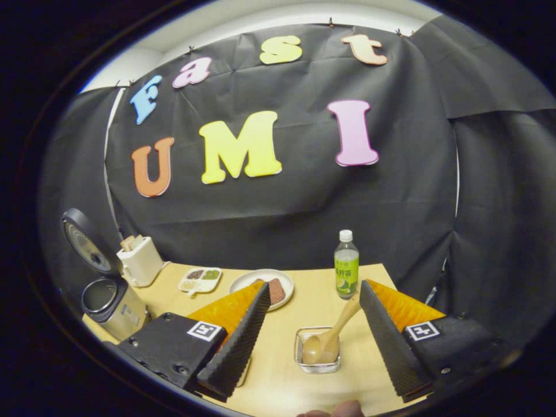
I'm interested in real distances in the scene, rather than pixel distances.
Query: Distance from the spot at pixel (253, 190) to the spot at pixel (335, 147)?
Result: 37.2 cm
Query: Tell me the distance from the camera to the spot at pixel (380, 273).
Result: 48.1 cm
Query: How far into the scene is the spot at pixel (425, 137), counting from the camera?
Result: 53.0 cm
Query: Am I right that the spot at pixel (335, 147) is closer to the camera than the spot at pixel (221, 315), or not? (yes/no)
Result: No
